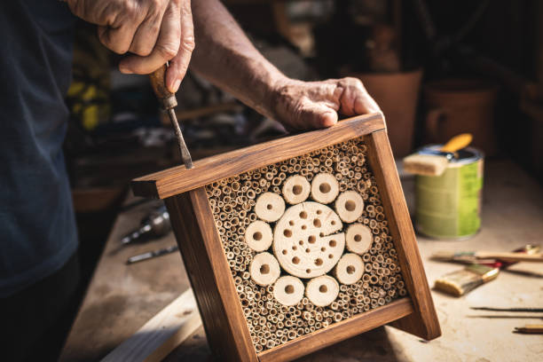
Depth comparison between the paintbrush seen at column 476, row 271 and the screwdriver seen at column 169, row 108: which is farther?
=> The paintbrush.
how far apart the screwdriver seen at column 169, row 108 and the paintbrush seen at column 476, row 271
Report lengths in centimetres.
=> Approximately 51.3 cm.
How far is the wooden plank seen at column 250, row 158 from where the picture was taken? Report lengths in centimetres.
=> Approximately 86.3 cm.
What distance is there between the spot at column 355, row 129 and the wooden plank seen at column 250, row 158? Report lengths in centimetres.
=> Approximately 13.6 cm.
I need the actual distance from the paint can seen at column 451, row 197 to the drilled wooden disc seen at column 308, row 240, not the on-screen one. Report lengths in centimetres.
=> Approximately 36.4 cm.
